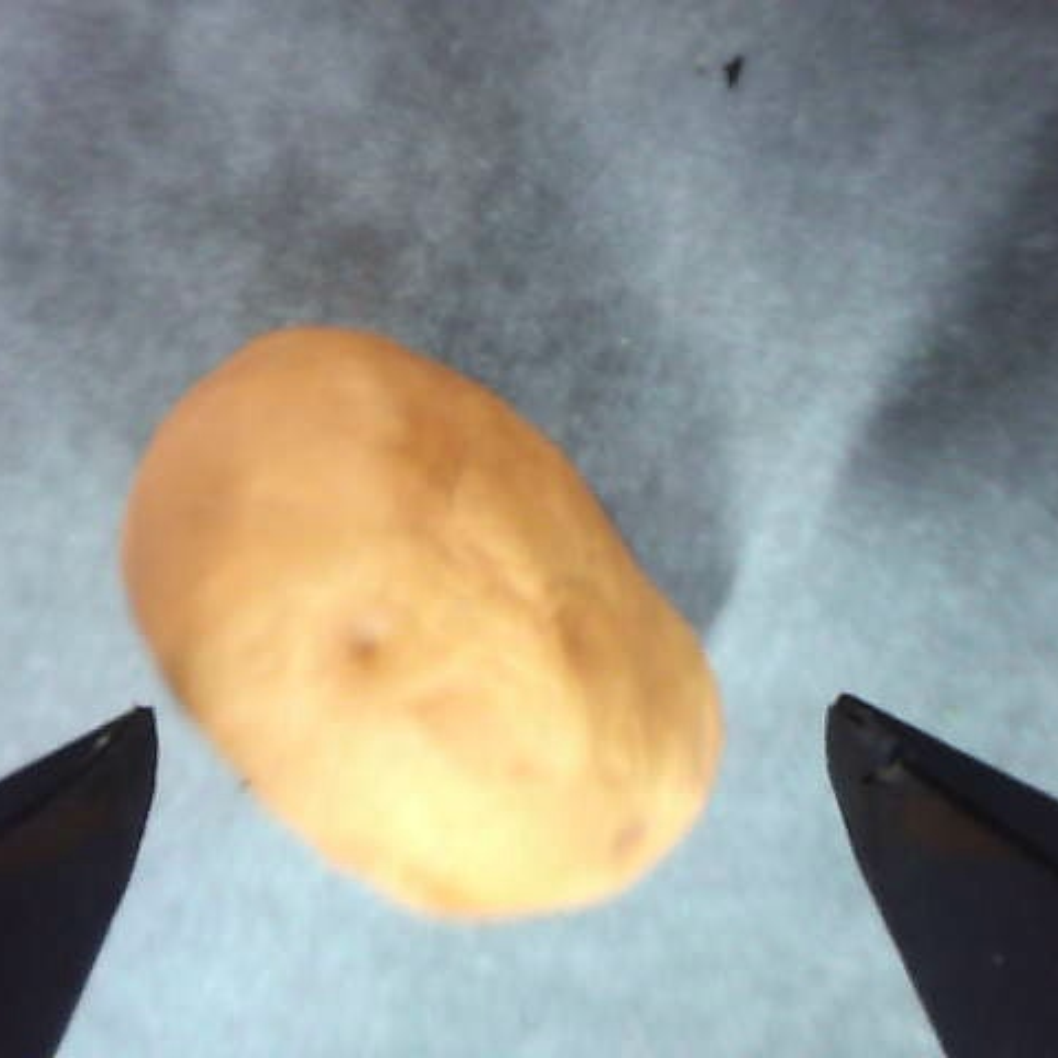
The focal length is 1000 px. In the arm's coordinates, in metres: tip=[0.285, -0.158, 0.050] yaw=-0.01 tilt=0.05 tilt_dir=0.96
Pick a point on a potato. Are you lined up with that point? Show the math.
Potato: at (415, 627)
Where the gripper would land: (496, 733)
Gap right in the picture: about -0.009 m
Gap up in the picture: about 0.021 m
Picture right, in the arm's axes = (cos(yaw), sin(yaw)) = (cos(-0.01), sin(-0.01)) = (1.000, -0.010)
Picture up, in the arm's axes = (-sin(yaw), cos(yaw)) = (0.010, 1.000)
Move = gap right * picture right + gap up * picture up = -0.009 * (1.000, -0.010) + 0.021 * (0.010, 1.000) = (-0.009, 0.021) m
Goal = tip + move = (0.285, -0.158) + (-0.009, 0.021) = (0.276, -0.137) m
Length of the move = sqrt((-0.009)^2 + 0.021^2) = 0.023 m
Lined up (within 0.02 m)? 0.023 >= 0.02, so no
